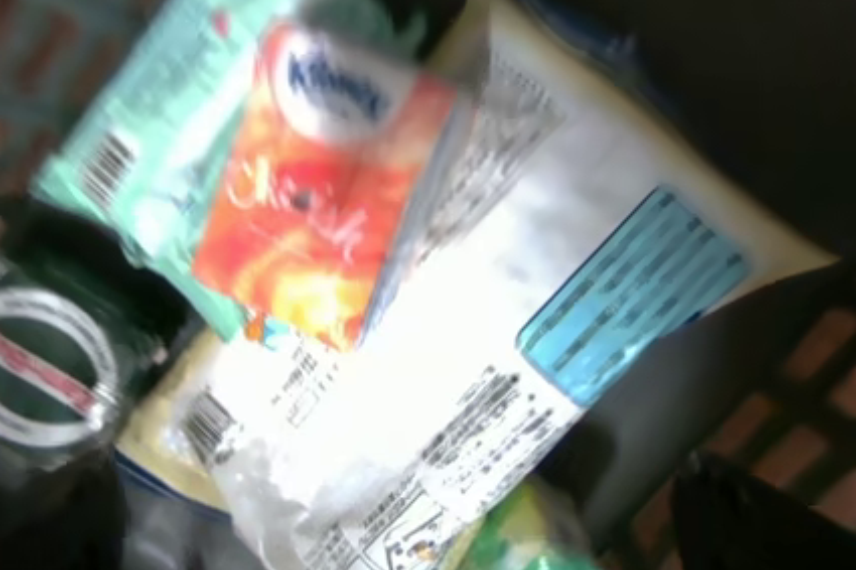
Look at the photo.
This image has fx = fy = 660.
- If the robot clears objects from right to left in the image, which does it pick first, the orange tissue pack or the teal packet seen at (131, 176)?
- The orange tissue pack.
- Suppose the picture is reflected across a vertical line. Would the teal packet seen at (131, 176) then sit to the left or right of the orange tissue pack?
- Right.
